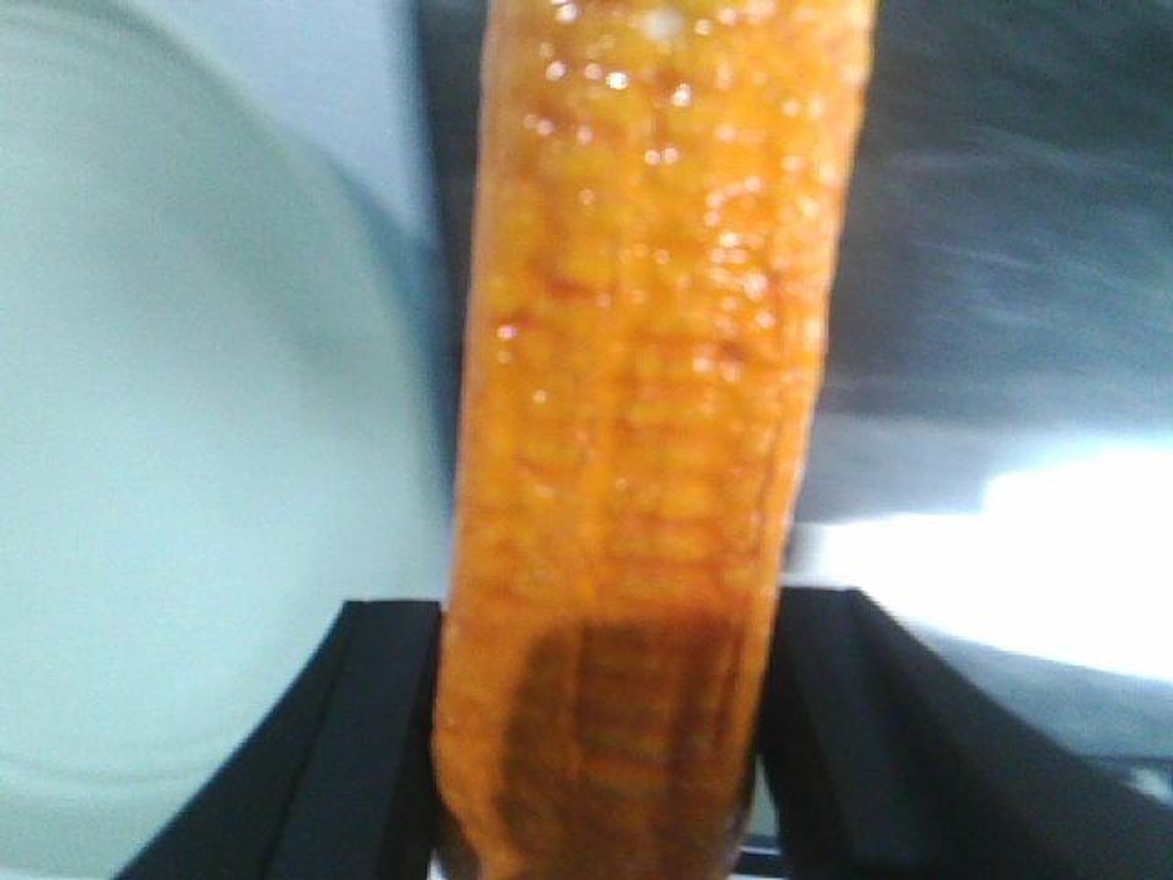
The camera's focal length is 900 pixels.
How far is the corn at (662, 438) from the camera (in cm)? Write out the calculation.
True size ~ 3.4 cm
Opposite edges: (463, 423), (803, 449)
Apparent size = sqrt((803 - 463)**2 + (449 - 423)**2) = 341 px
Depth = focal length * true size / apparent size = 900 * 3.4 / 341 = 9.0 cm
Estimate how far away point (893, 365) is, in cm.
16.8
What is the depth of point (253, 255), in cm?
18.7
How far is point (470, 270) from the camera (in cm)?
17.8
